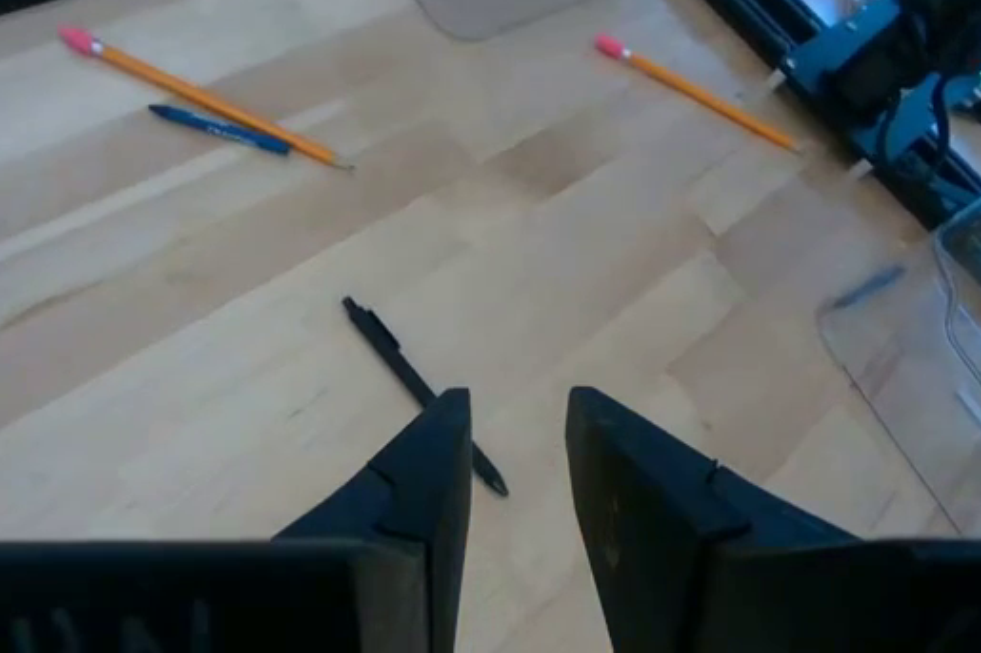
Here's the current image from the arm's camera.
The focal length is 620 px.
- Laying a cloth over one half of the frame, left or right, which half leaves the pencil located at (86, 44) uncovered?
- Right
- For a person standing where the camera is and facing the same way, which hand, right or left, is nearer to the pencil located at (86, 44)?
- Left
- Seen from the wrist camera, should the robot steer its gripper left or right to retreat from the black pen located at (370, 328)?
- Right
